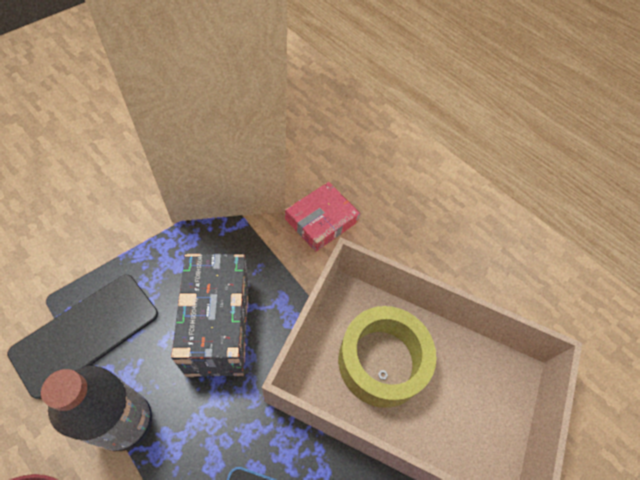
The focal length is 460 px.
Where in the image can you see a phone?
[82, 333]

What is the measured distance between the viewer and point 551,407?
19.86 inches

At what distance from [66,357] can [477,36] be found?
7.558ft

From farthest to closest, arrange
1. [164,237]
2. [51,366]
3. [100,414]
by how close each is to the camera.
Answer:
1. [164,237]
2. [51,366]
3. [100,414]

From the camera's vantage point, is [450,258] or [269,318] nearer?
[269,318]

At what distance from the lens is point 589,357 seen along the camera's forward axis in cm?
58.8

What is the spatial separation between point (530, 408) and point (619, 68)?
7.441ft

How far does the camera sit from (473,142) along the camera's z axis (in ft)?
6.135

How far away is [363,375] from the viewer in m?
0.502

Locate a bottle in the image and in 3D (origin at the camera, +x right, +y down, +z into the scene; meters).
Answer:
(96, 408), at (-0.190, 0.144, 0.388)

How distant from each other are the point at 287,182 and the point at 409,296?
0.253m

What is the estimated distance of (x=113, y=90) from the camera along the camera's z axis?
30.03 inches

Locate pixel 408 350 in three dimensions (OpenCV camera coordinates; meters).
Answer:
(0.111, 0.138, 0.568)

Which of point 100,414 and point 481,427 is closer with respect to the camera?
point 100,414

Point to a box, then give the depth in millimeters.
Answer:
(322,216), 635 millimeters

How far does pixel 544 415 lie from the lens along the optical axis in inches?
20.17

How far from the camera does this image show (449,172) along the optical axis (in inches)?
28.61

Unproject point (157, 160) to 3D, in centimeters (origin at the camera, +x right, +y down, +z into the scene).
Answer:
(-18.9, -9.3, 52.9)

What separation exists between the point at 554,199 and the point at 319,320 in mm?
1501

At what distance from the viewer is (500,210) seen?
0.696 metres
